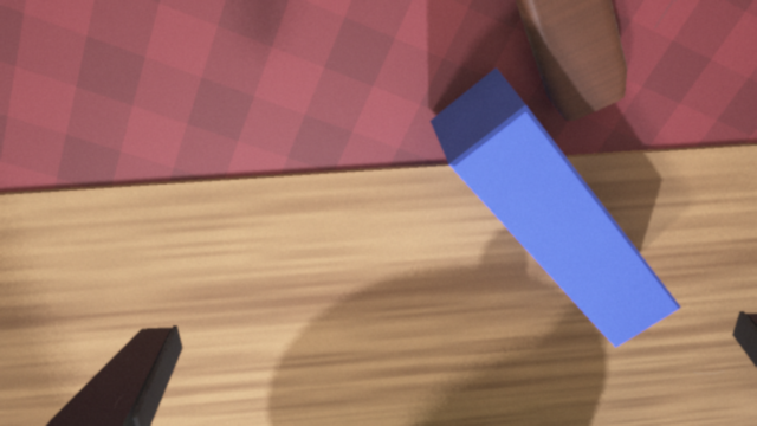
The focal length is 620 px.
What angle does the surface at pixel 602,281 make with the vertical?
90°

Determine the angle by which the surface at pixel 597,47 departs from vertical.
90°

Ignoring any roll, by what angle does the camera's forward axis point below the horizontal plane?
57°

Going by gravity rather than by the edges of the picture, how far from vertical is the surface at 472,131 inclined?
0°

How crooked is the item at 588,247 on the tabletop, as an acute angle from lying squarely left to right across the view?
50°

